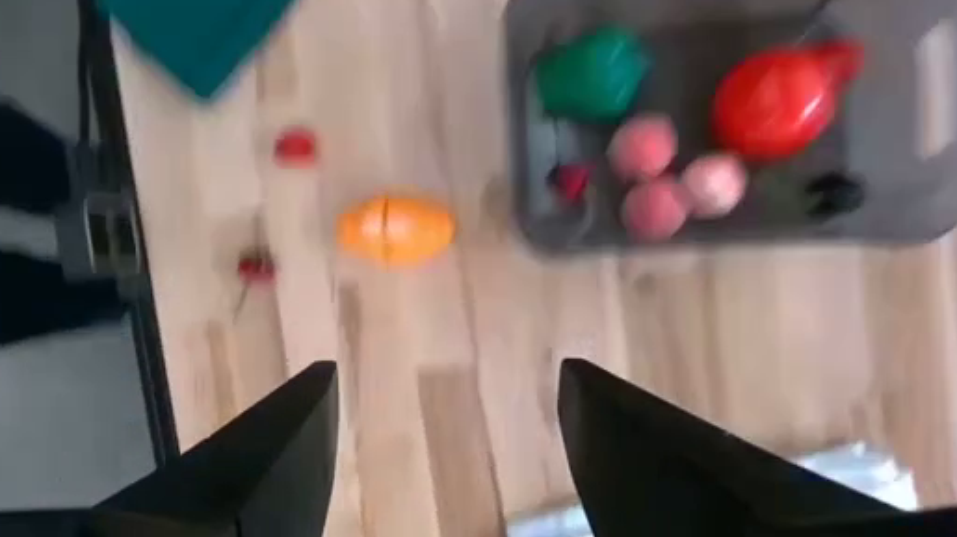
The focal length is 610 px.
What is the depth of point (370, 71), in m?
0.39
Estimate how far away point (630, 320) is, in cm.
36.4
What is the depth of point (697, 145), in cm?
34.6
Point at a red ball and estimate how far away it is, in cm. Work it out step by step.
Position in the image: (655, 203)
Opposite edges: (645, 185), (666, 238)
Apparent size = √((666 − 645)² + (238 − 185)²) = 57 px
Physical size ≈ 3.2 cm
Distance = focal length × physical size ÷ apparent size = 610 × 3.2 ÷ 57 = 34.2 cm
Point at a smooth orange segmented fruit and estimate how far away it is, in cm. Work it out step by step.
Position in the image: (398, 227)
Opposite edges: (339, 231), (454, 231)
Apparent size = 454 − 339 = 115 px
Physical size ≈ 7.0 cm
Distance = focal length × physical size ÷ apparent size = 610 × 7.0 ÷ 115 = 37.1 cm
